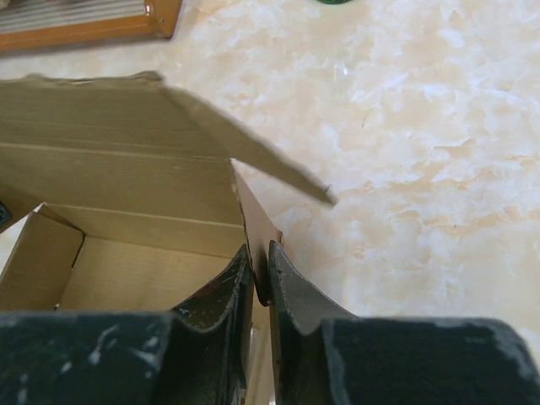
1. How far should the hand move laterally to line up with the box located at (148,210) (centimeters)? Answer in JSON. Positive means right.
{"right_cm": -7}
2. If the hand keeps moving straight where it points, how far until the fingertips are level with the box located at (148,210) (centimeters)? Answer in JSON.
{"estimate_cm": 4}
